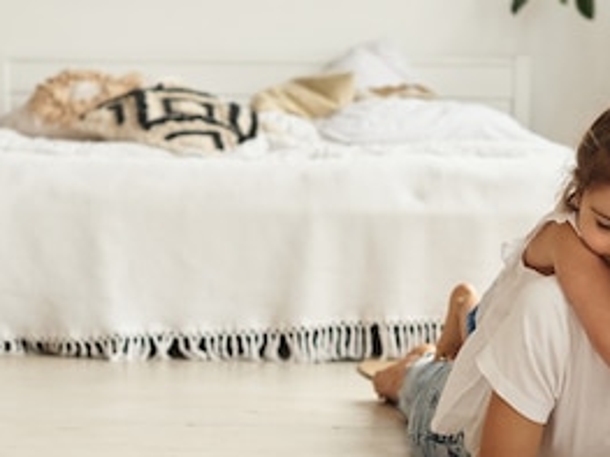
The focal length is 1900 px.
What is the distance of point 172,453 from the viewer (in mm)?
3139

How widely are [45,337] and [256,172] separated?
24.6 inches

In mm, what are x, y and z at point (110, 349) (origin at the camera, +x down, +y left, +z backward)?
(272, 439, -4301)

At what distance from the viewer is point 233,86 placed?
5831 millimetres

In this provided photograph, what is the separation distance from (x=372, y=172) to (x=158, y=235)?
52 cm

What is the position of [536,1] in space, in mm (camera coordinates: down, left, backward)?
(-705, -720, -5883)

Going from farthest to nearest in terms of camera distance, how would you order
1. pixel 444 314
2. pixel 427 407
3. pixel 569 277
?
1. pixel 444 314
2. pixel 427 407
3. pixel 569 277

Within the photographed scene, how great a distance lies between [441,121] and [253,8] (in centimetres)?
100

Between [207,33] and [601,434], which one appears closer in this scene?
[601,434]

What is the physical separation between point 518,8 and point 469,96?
1.03 feet

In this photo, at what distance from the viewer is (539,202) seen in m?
4.37

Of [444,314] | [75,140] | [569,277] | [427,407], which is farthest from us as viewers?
[75,140]

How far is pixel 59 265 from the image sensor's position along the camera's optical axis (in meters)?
4.35

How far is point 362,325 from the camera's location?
14.2 feet

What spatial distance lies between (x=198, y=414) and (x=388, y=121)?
1.73 meters

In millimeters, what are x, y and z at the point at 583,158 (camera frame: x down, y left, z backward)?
(-89, -356, -2425)

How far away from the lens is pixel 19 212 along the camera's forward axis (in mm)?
4366

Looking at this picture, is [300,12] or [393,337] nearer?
[393,337]

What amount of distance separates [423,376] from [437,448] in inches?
11.7

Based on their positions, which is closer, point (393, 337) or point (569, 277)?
point (569, 277)

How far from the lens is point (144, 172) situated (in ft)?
14.7

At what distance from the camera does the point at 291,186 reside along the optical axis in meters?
4.41

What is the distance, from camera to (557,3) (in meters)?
5.90
